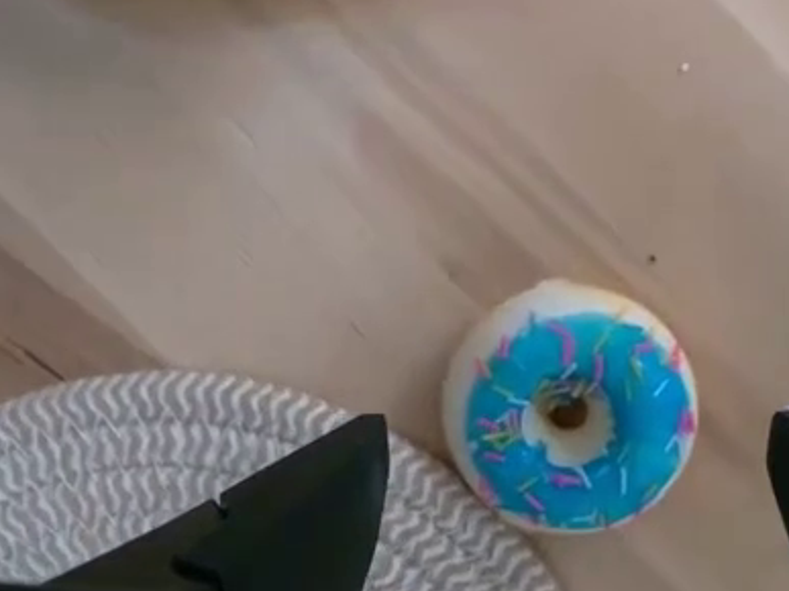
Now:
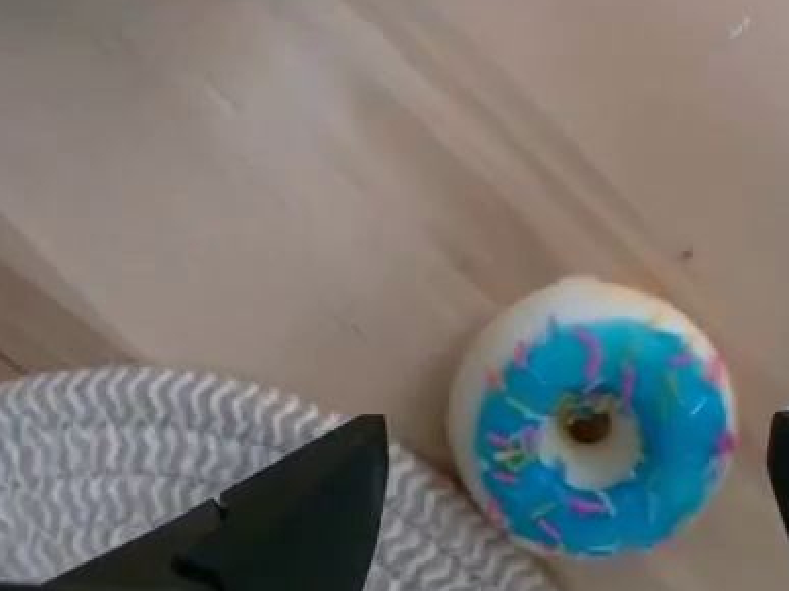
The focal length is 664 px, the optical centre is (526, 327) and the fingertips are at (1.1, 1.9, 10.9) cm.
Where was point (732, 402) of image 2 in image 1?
[693, 385]
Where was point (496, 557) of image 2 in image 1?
[487, 534]
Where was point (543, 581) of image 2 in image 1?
[530, 556]
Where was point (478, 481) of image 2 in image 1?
[468, 462]
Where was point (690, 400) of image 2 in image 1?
[652, 382]
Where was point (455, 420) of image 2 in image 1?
[448, 407]
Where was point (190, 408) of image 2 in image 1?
[213, 406]
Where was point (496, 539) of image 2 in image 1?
[487, 517]
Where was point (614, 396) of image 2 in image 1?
[587, 381]
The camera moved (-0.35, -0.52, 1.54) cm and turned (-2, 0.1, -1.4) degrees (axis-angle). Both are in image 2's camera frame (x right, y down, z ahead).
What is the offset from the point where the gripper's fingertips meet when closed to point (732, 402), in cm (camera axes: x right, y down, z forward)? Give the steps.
In image 1: (693, 385)
Lens distortion: small
Without the rotation = (693, 385) rotated by (2, -0.1, 1.4) degrees = (690, 366)
Disparity in x = 690 − 732 = -42 px
Pixels from centre = 690 − 526 = 164 px
Depth = (focal length × move right − pixels from centre × move ahead) ÷ disparity = (664 × (-0.35) − 164 × 1.54) ÷ (-42) = (-232.4 − 252.56) ÷ (-42) = -484.96 ÷ (-42) = 11.5 cm
Right of the camera = (x − centre x) × depth ÷ focal length = (732 − 526) × 11.5 ÷ 664 = 3.6 cm
Down from the camera = (y − centre y) × depth ÷ focal length = (402 − 327) × 11.5 ÷ 664 = 1.3 cm
From the fingertips = (right, down, depth) − fingertips = (3.6, 1.3, 11.5) − (1.1, 1.9, 10.9) = (2.5, -0.6, 0.6) cm
Would the fingertips close on that exact spot? maybe
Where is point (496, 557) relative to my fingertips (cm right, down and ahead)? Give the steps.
In image 1: (487, 534)
Lens distortion: small
Without the rotation = (487, 534) rotated by (2, -0.1, 1.4) degrees = (482, 508)
Disparity in y = 508 − 557 = -49 px
Pixels from centre = 508 − 327 = 181 px
Depth = (focal length × move down − pixels from centre × move ahead) ÷ disparity = (664 × (-0.52) − 181 × 1.54) ÷ (-49) = (-345.28 − 278.74) ÷ (-49) = -624.02 ÷ (-49) = 12.7 cm
Right of the camera = (x − centre x) × depth ÷ focal length = (496 − 526) × 12.7 ÷ 664 = -0.6 cm
Down from the camera = (y − centre y) × depth ÷ focal length = (557 − 327) × 12.7 ÷ 664 = 4.4 cm
From the fingertips = (right, down, depth) − fingertips = (-0.6, 4.4, 12.7) − (1.1, 1.9, 10.9) = (-1.7, 2.5, 1.8) cm
Would the fingertips close on that exact spot? no
